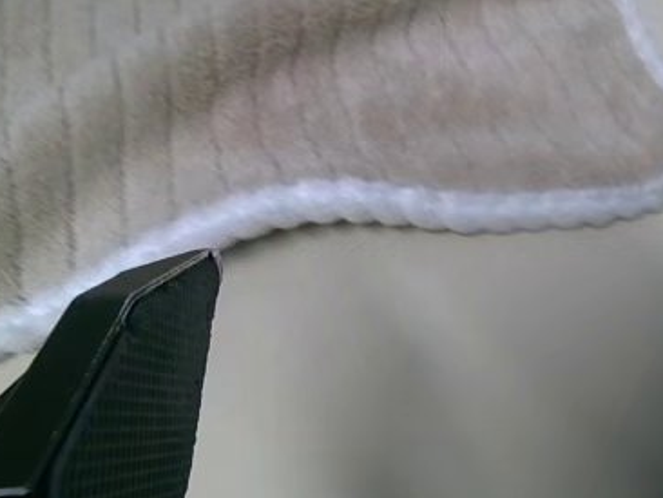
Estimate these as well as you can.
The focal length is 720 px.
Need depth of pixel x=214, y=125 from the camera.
Approx. 18.5 centimeters.
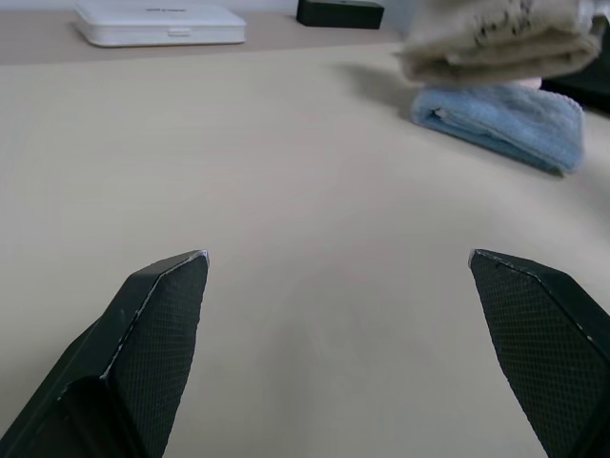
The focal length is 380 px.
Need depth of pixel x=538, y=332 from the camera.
Approx. 7.3 centimeters.
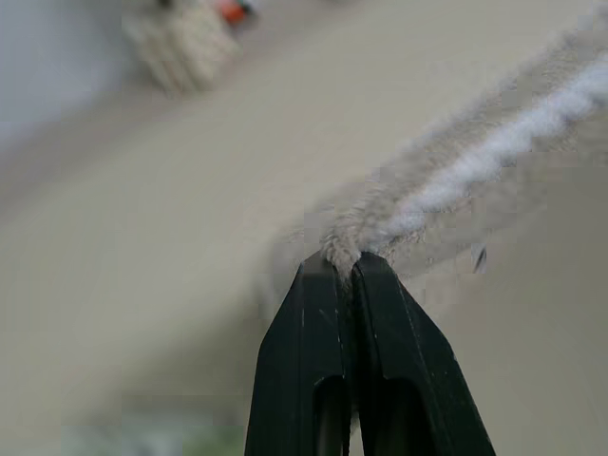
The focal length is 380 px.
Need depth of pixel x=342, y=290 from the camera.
Approx. 8.1 centimeters.
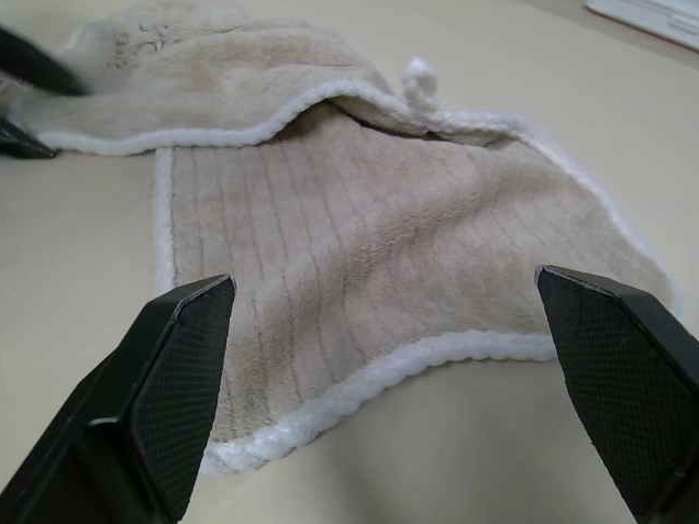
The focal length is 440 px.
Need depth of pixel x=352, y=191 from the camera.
Approx. 21.1 centimeters.
